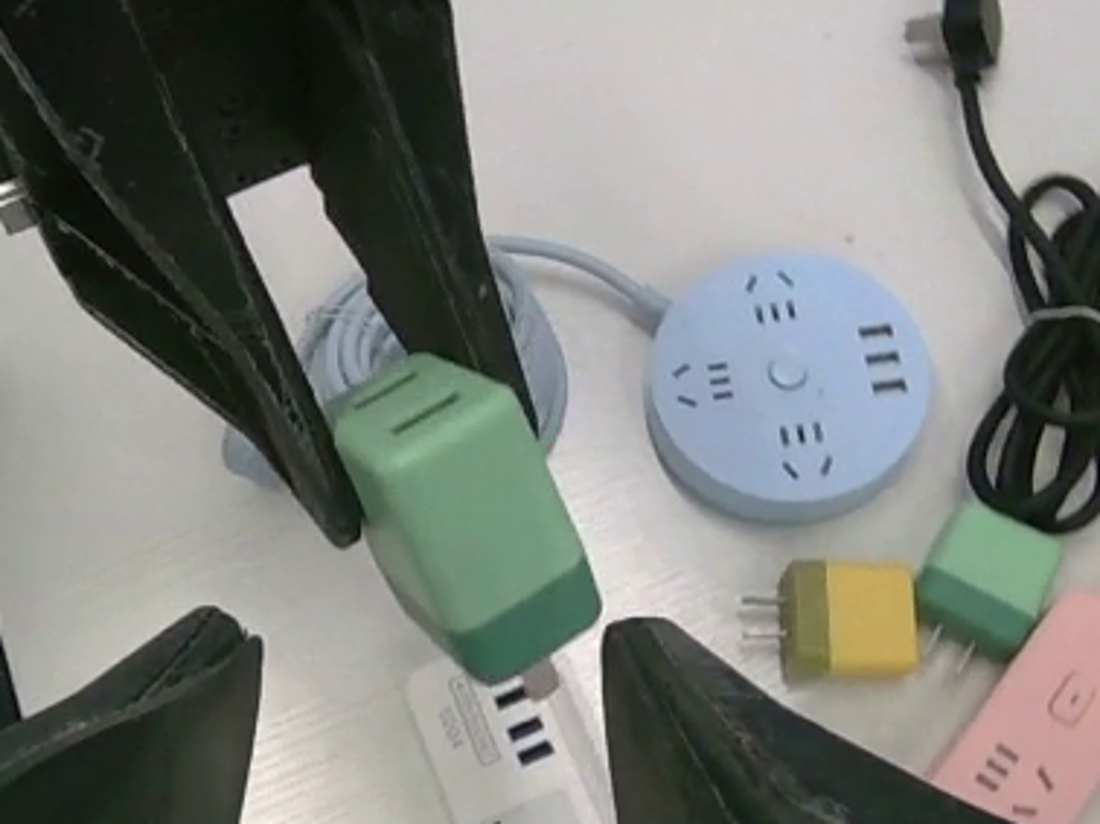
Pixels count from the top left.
From this photo, how wide is the round blue socket hub at column 792, row 371 (mm)? Leave out the unit.
109
How much is the width of the yellow plug at column 845, row 612 (mm)? Leave out the unit.
47
Which one is closer to the lens, the yellow plug at column 845, row 612 or the teal plug at column 469, row 531, in this image?
teal plug
Find the depth of the white power strip at column 507, row 752. Report lengths in mm. Leave out the unit.
413
